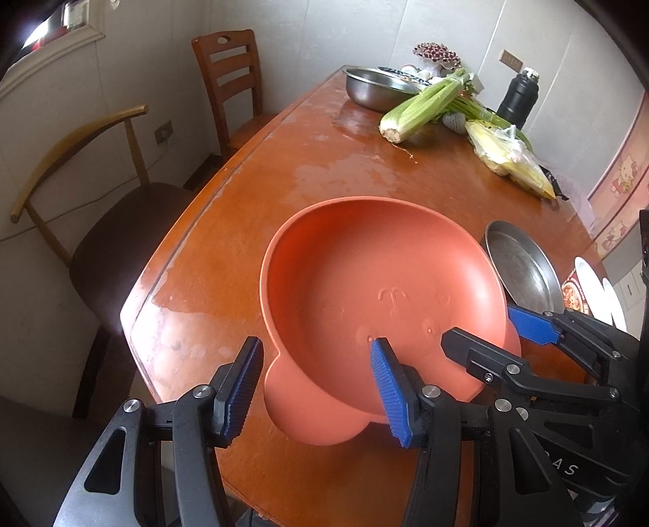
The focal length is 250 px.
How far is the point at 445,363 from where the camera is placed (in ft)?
0.410

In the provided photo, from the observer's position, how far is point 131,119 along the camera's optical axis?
0.600 meters

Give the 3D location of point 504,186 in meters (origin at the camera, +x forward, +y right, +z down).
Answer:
(0.354, 0.324, -0.144)

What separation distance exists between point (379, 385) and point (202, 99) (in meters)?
1.403

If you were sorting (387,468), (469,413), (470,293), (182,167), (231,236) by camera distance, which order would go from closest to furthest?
(469,413), (387,468), (470,293), (231,236), (182,167)

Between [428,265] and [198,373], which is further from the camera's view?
[428,265]

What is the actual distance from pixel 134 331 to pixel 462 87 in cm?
66.1

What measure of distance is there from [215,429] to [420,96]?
474mm

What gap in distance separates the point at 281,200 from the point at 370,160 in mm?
141

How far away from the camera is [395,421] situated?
72mm

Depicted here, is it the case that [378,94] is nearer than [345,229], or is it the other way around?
[345,229]

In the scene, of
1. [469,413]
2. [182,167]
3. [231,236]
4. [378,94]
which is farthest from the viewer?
[182,167]

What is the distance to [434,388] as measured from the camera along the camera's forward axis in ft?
0.245

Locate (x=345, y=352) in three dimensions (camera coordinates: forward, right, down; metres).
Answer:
(0.127, 0.012, 0.047)

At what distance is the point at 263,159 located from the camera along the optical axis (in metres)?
0.259

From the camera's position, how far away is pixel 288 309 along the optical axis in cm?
12.7

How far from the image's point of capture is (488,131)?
0.385m

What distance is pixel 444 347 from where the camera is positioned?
126 millimetres

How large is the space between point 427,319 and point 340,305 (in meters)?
0.056

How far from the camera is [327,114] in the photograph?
0.370 meters

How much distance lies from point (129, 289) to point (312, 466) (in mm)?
544

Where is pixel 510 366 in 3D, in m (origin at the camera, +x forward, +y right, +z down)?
(0.082, 0.083, 0.044)

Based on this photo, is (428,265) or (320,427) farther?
(428,265)
